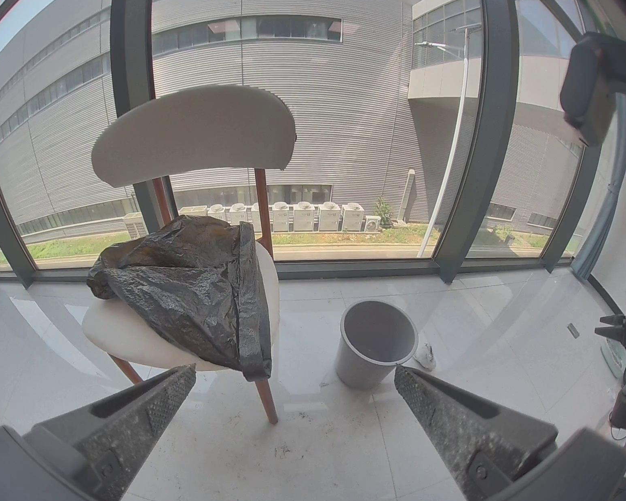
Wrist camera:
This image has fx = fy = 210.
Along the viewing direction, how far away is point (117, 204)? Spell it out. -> seventy-one centimetres
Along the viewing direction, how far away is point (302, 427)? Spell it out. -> fifty centimetres
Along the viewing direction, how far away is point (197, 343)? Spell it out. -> twenty-four centimetres
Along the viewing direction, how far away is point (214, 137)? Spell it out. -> thirty-four centimetres
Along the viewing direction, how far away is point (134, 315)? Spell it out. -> twenty-seven centimetres
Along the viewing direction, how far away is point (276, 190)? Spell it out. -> ninety centimetres
